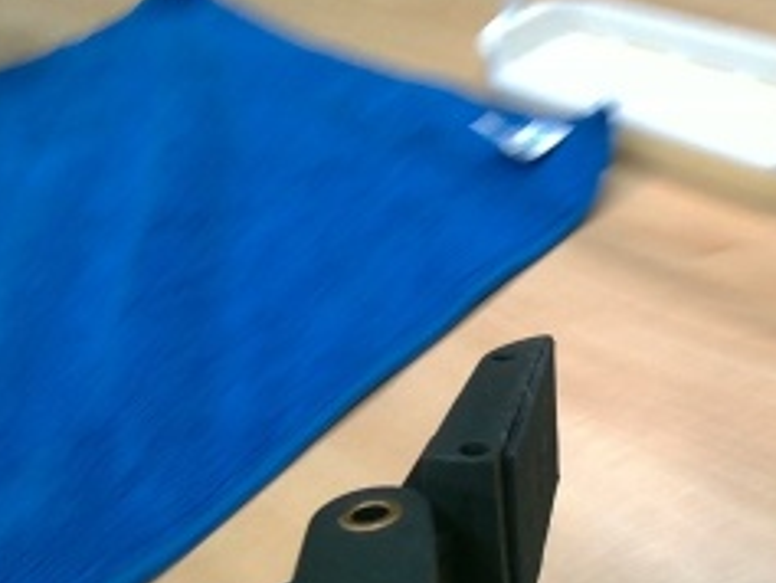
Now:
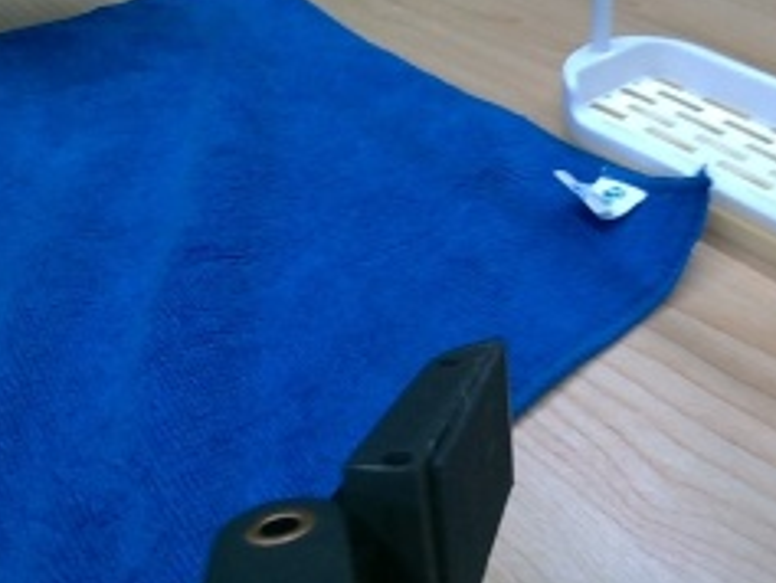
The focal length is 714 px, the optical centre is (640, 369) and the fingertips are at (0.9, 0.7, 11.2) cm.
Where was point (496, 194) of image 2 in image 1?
[426, 153]
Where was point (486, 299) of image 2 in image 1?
[422, 239]
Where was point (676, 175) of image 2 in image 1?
[586, 112]
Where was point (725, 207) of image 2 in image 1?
[634, 132]
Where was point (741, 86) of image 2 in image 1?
[651, 29]
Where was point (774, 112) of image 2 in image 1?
[689, 46]
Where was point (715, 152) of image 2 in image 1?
[628, 87]
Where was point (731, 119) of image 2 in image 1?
[648, 57]
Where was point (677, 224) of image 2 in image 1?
[592, 154]
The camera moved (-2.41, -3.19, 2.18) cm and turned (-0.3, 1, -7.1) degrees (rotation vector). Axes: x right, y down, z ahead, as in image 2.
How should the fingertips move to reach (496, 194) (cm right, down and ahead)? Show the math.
Same point in image 1: (426, 153)
Lens distortion: small
Corrected for the turn = (426, 153) rotated by (0.3, -1, 7.1) degrees = (441, 122)
Shift in y = 122 - 194 = -72 px
Pixels from centre = 122 - 369 = -247 px
Depth = (focal length × move down - pixels from centre × move ahead) / shift = (714 × (-3.19) - (-247) × 2.18) / (-72) = (-2277.66 - (-538.46)) / (-72) = -1739.2 / (-72) = 24.2 cm
Right of the camera = (x - centre x) × depth / focal length = (496 - 640) × 24.2 / 714 = -4.9 cm
Down from the camera = (y - centre y) × depth / focal length = (194 - 369) × 24.2 / 714 = -5.9 cm
From the fingertips = (right, down, depth) - fingertips = (-4.9, -5.9, 24.2) - (0.9, 0.7, 11.2) = (-5.8, -6.6, 13.0) cm
Is that point where the fingertips would close? no
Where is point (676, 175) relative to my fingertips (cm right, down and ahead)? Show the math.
Same point in image 1: (586, 112)
Lens distortion: small
Corrected for the turn = (586, 112) rotated by (0.3, -1, 7.1) degrees = (606, 102)
Shift in y = 102 - 175 = -73 px
Pixels from centre = 102 - 369 = -267 px
Depth = (focal length × move down - pixels from centre × move ahead) / shift = (714 × (-3.19) - (-267) × 2.18) / (-73) = (-2277.66 - (-582.06)) / (-73) = -1695.6 / (-73) = 23.2 cm
Right of the camera = (x - centre x) × depth / focal length = (676 - 640) × 23.2 / 714 = 1.2 cm
Down from the camera = (y - centre y) × depth / focal length = (175 - 369) × 23.2 / 714 = -6.3 cm
From the fingertips = (right, down, depth) - fingertips = (1.2, -6.3, 23.2) - (0.9, 0.7, 11.2) = (0.3, -7.0, 12.0) cm
Is that point where the fingertips would close? no
